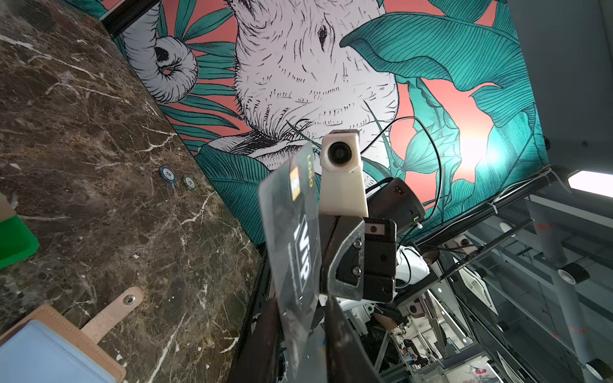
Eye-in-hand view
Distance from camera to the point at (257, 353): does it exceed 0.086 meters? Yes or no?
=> no
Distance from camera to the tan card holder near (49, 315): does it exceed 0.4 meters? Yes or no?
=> no
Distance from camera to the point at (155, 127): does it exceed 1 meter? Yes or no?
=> no
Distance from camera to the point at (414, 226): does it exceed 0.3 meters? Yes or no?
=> no
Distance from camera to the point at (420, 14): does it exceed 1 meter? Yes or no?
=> no
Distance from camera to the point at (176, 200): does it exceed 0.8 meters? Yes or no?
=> no
